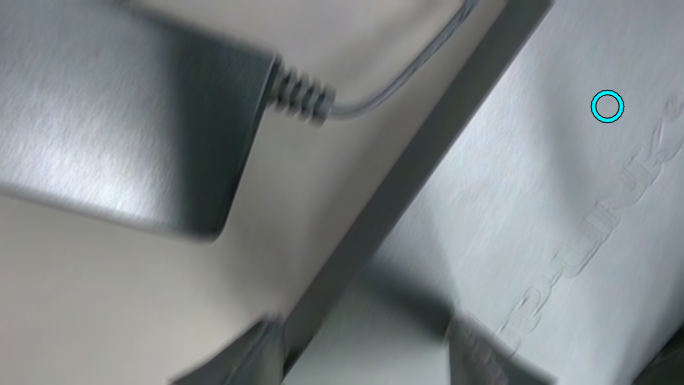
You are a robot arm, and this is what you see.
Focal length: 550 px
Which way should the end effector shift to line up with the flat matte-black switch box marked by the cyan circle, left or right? Right, judging by the image.
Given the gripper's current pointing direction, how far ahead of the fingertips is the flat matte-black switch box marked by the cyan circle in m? Estimated 0.038 metres.
